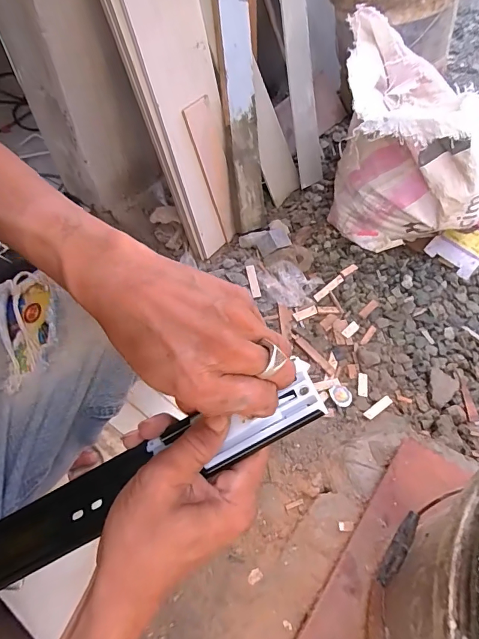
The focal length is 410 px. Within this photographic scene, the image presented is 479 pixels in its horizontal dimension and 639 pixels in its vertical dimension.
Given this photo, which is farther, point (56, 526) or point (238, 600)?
point (238, 600)

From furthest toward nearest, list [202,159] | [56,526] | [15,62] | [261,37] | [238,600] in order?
[261,37]
[202,159]
[15,62]
[238,600]
[56,526]

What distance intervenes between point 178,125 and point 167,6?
205mm

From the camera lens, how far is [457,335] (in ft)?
2.566

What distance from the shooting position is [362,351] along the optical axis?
764mm

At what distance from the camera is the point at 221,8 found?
0.704m

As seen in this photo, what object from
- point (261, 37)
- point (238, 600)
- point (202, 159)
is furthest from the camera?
point (261, 37)

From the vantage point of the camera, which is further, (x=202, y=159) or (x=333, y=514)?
(x=202, y=159)

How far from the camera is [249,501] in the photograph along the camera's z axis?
259mm

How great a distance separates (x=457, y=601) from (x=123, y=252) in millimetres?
286

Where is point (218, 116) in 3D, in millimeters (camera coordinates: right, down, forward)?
(-42, -410, 799)

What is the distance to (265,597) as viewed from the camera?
1.697 ft

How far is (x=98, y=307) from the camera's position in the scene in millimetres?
237

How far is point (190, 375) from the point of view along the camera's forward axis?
0.701ft

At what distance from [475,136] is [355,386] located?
1.446ft

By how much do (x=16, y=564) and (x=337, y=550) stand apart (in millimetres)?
390

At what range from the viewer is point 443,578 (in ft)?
0.864

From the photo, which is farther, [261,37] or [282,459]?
[261,37]

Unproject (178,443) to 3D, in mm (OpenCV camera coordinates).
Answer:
(-38, 77, 265)

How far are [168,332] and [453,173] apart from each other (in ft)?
2.035

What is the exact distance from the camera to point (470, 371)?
29.69 inches

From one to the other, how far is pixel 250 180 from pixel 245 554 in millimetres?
688

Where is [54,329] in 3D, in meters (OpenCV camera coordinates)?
(-0.140, 0.005, 0.315)
